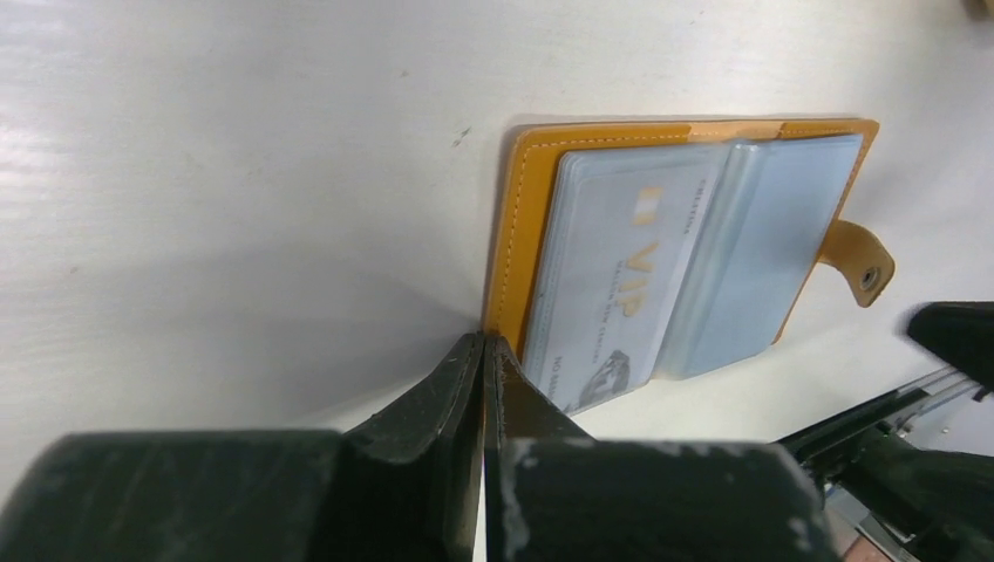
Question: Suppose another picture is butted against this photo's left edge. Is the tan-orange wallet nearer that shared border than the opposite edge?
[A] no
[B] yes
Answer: [A]

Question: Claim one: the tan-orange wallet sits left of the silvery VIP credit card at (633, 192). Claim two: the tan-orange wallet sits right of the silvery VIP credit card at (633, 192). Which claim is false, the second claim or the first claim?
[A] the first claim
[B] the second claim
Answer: [A]

